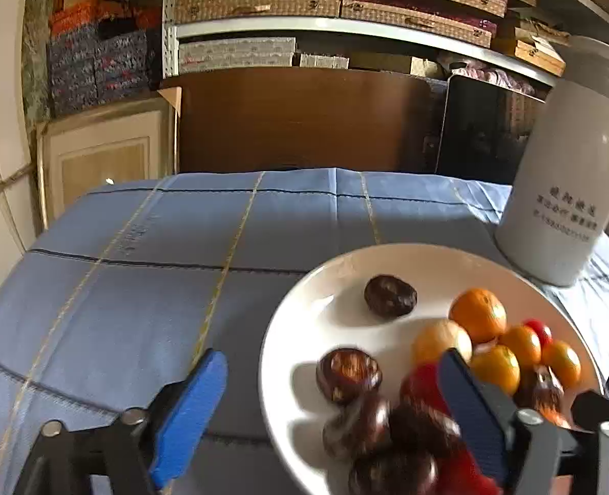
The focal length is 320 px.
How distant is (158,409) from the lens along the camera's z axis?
74 mm

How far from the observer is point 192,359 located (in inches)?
8.41

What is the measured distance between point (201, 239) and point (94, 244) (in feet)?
0.477

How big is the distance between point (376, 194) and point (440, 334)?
28.7cm

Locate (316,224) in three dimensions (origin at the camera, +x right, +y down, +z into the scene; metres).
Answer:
(0.014, -0.027, 0.374)

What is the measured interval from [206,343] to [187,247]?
13.6cm

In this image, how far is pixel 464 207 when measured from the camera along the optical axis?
0.427m

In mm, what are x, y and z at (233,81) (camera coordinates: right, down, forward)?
(-239, -540, 909)

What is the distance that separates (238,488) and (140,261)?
0.821 ft

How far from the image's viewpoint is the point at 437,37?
823mm

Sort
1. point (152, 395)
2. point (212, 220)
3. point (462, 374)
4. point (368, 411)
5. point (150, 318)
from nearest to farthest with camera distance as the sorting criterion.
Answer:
point (462, 374)
point (368, 411)
point (152, 395)
point (150, 318)
point (212, 220)

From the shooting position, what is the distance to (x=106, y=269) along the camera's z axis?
29.4 centimetres

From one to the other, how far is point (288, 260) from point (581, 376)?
0.966 ft

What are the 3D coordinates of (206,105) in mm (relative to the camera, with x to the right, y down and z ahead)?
(-331, -470, 936)

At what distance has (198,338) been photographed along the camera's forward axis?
0.232m

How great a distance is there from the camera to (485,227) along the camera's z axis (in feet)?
1.259

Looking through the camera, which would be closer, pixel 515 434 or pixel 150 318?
pixel 515 434

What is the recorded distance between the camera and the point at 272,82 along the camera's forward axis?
0.913m

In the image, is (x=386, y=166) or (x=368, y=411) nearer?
(x=368, y=411)

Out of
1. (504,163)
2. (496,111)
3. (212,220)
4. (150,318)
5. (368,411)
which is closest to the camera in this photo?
(368,411)

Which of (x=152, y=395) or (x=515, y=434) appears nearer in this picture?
(x=515, y=434)

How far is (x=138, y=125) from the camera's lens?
898mm

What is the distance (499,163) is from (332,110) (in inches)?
24.81
